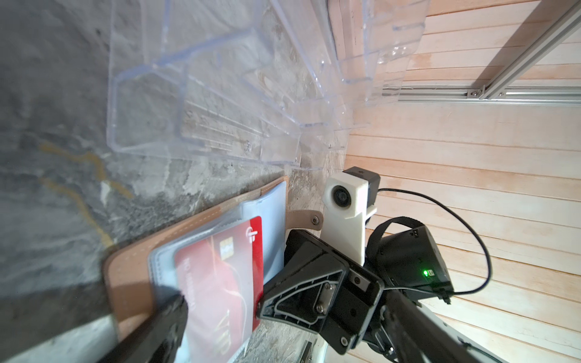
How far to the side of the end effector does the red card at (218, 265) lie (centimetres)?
I'd say 3.8 cm left.
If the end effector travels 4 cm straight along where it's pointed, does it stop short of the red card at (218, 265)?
Nope
